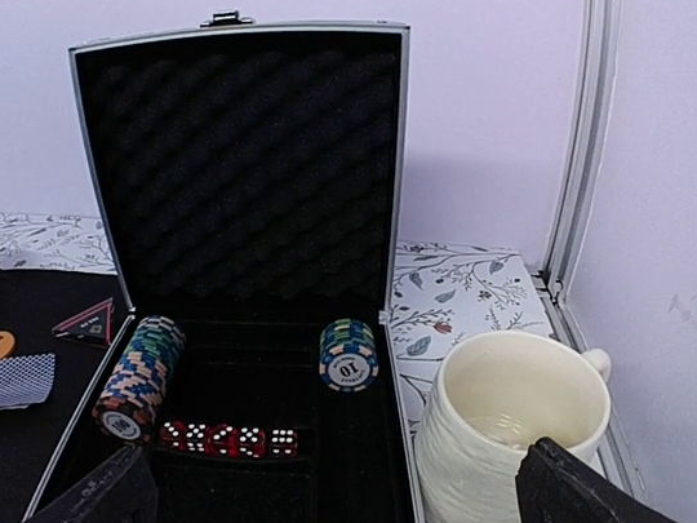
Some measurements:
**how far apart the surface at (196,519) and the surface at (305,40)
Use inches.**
My estimate is 10.6 in.

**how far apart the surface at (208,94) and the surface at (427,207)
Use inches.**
My estimate is 12.2 in.

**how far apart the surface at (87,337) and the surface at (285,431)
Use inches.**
My estimate is 8.2 in.

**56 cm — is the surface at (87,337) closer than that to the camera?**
yep

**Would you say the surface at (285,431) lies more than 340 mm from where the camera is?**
nope

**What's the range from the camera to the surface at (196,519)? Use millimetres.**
Approximately 201 mm.

